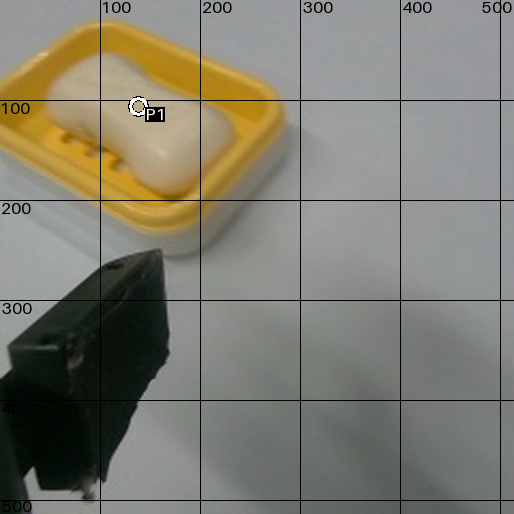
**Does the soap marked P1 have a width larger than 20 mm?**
Yes.

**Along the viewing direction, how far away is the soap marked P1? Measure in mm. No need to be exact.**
204 mm.

